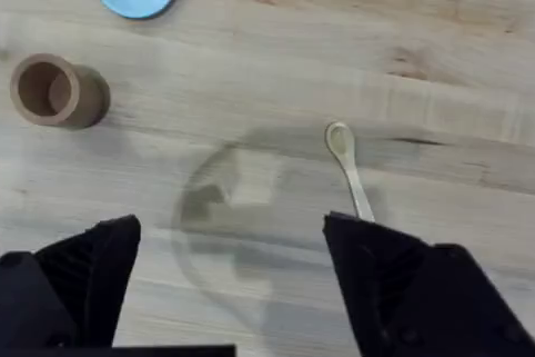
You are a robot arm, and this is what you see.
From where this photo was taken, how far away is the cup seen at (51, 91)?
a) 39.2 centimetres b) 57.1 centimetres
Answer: a
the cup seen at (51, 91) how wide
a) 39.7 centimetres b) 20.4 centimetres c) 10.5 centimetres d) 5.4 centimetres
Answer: d
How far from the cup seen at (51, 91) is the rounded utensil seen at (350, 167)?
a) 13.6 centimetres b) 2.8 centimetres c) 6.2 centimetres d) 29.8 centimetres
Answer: d
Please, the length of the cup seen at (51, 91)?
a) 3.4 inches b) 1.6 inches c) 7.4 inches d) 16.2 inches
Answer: a
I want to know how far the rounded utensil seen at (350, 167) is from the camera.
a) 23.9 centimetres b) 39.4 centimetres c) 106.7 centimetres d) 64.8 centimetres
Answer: b
